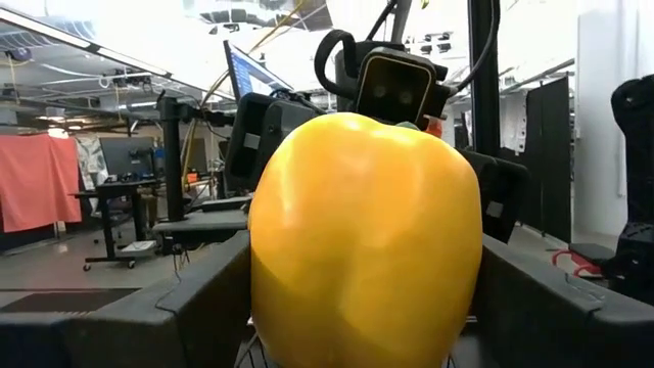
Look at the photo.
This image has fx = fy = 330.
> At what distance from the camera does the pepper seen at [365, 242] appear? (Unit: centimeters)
7.8 centimeters
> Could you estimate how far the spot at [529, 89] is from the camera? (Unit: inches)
147.5 inches
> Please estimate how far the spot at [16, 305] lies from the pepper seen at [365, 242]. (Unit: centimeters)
407.2 centimeters
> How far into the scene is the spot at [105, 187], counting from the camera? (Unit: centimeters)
357.3 centimeters
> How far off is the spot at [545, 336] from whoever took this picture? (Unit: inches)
2.7 inches
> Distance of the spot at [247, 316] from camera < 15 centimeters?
Yes
